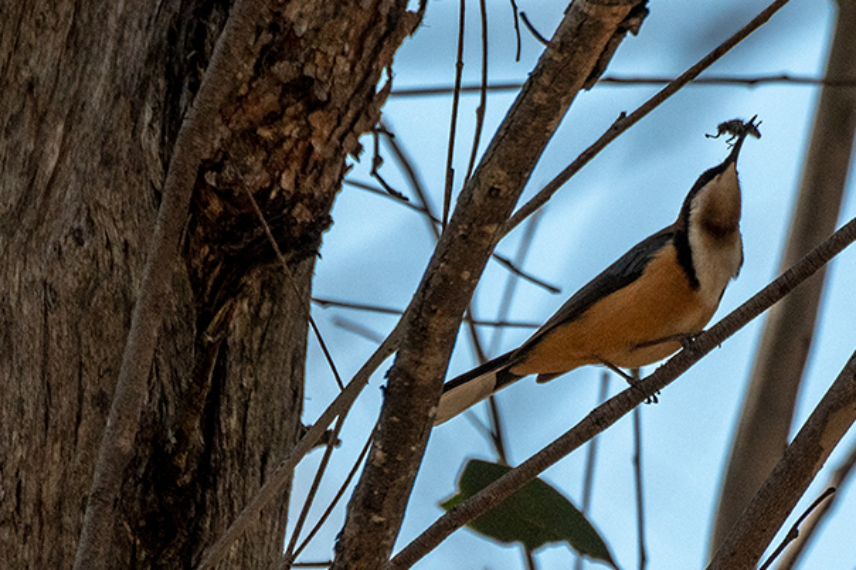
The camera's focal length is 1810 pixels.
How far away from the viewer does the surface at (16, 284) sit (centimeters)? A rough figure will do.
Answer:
around 48 centimeters
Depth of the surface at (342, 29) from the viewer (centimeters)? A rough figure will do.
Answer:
around 51 centimeters
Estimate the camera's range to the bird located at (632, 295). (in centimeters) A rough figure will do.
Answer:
around 67 centimeters
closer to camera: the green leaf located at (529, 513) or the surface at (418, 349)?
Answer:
the surface at (418, 349)
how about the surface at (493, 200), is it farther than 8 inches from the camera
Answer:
yes
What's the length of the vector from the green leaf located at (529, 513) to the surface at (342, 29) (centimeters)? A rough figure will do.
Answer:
around 16 centimeters
